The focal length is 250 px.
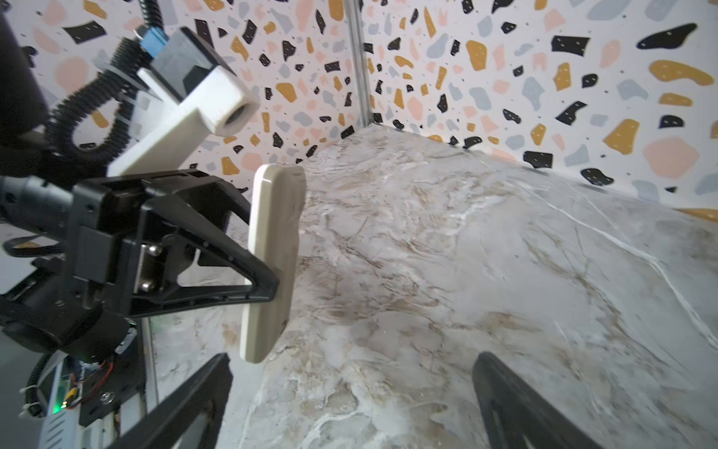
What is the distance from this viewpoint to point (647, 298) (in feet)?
0.994

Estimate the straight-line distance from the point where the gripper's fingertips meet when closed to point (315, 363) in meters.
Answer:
0.255

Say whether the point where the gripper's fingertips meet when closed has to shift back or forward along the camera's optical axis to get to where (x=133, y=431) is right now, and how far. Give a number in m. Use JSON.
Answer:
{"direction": "back", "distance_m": 0.033}

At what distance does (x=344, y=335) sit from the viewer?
13.22 inches

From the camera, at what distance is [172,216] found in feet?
0.436

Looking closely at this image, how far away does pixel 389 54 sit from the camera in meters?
0.702

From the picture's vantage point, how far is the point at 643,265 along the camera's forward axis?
33.2cm

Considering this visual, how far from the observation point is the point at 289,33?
651 millimetres

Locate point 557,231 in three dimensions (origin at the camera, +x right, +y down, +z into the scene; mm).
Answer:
(321, 14, 396)

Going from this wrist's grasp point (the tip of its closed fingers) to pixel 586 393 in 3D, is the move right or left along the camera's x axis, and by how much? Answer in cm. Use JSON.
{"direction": "right", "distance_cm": 23.2}

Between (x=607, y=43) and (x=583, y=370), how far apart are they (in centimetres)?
44.4

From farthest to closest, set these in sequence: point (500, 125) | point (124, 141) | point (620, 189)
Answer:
1. point (500, 125)
2. point (620, 189)
3. point (124, 141)

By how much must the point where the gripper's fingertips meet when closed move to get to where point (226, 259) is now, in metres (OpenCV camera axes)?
(-0.073, -0.030, 0.053)

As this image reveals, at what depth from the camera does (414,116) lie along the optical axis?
2.428 feet

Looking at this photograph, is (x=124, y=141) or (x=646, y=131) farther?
(x=646, y=131)

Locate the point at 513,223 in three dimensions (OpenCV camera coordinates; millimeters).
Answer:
(270, 3, 424)

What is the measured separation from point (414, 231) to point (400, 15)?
0.519 m

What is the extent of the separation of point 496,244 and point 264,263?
1.215 feet

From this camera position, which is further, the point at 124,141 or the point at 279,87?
the point at 279,87

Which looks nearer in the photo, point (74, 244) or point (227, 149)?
point (74, 244)

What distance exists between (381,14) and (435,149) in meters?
0.359

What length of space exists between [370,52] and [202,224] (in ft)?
2.562

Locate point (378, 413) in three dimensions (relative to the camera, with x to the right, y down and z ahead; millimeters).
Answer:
(27, 191, 268)

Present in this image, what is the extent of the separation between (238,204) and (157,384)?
30.6cm

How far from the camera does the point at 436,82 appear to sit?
24.98 inches

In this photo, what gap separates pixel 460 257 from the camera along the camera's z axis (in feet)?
1.289

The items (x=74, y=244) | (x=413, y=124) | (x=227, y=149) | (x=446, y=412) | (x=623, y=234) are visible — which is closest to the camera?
(x=74, y=244)
